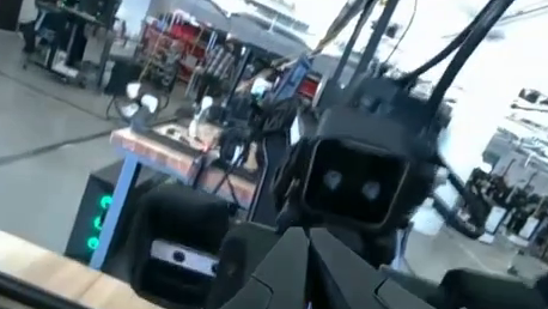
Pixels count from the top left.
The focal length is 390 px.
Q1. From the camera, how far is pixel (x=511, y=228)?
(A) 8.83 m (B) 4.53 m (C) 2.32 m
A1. B

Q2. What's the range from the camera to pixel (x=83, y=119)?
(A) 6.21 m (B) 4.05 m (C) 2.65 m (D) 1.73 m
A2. B

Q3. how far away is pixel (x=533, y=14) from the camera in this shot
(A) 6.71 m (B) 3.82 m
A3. B

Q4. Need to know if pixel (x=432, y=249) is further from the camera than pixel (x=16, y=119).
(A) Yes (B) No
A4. A

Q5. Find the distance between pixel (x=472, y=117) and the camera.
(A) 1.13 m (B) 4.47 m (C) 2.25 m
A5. B

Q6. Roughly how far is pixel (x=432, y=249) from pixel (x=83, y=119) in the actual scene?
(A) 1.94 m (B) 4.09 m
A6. B

